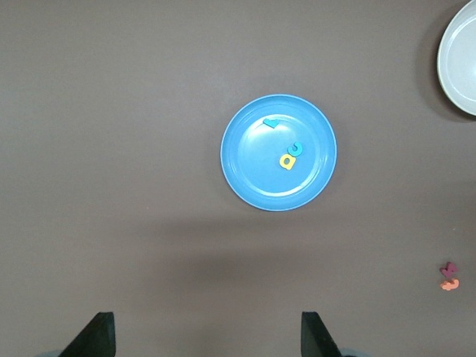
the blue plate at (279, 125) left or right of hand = Right.
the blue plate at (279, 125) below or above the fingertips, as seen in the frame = Above.
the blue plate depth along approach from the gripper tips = 39.6 centimeters.
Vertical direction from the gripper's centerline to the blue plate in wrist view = Up.
